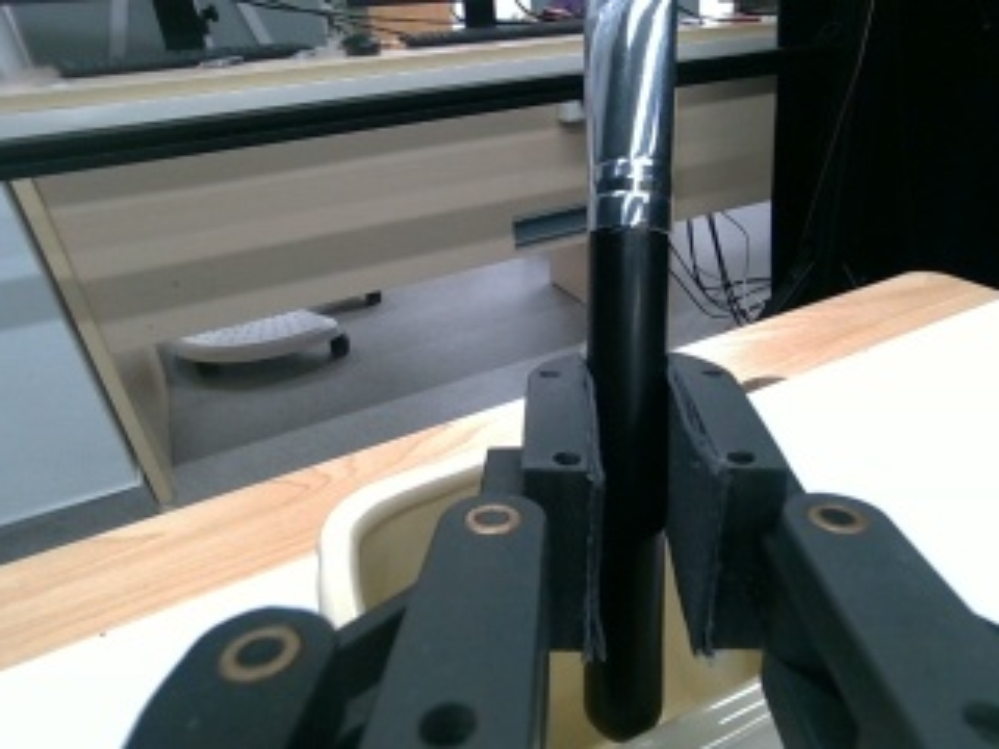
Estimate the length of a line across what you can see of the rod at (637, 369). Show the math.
True size ~ 1.1 cm
Edges: (591, 369), (663, 369)
Apparent size = 663 - 591 = 72 px
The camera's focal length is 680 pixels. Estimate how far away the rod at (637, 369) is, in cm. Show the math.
Distance from the camera = focal length * true size / apparent size = 680 * 1.1 / 72 = 10.4 cm
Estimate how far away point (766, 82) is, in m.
1.58
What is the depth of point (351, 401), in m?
1.65
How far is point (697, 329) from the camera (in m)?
1.84
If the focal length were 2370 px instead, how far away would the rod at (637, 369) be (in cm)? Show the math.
Distance from the camera = focal length * true size / apparent size = 2370 * 1.1 / 72 = 36.2 cm
